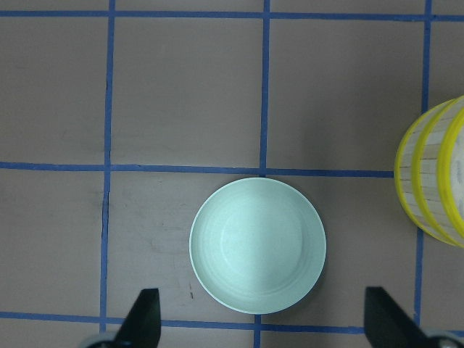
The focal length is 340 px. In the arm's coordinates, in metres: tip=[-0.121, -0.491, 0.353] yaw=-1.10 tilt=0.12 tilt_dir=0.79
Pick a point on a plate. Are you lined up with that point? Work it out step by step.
Plate: pixel (258, 235)
Going straight down, the gripper lands at: (251, 214)
Gap right in the picture ≈ 0.010 m
Gap up in the picture ≈ -0.033 m
Picture right, in the arm's axes = (cos(yaw), sin(yaw)) = (cos(-1.10), sin(-1.10)) = (0.454, -0.891)
Picture up, in the arm's axes = (-sin(yaw), cos(yaw)) = (0.891, 0.454)
Move = gap right × picture right + gap up × picture up = 0.010 × (0.454, -0.891) + (-0.033) × (0.891, 0.454) = (-0.025, -0.024) m
Goal = tip + move = (-0.121, -0.491) + (-0.025, -0.024) = (-0.146, -0.515) m
Length of the move = √((-0.025)² + (-0.024)²) = 0.035 m
Lined up (within 0.02 m)? 0.035 ≥ 0.02, so no
